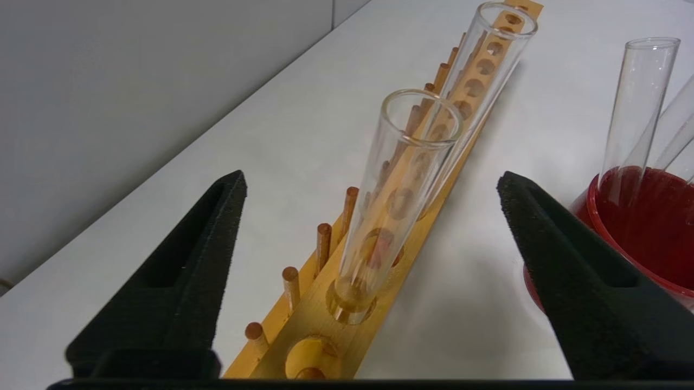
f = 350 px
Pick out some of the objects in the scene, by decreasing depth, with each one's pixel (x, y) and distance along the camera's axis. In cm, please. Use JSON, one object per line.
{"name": "red cup", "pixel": [657, 238], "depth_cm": 21.1}
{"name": "clear glass test tube", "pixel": [681, 166], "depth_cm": 19.2}
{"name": "clear glass test tube", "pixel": [677, 119], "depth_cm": 18.2}
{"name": "clear glass test tube", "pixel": [646, 71], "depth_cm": 15.4}
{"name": "wooden test tube rack", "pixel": [299, 338], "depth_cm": 14.0}
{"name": "clear glass test tube", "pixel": [492, 46], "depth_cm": 10.0}

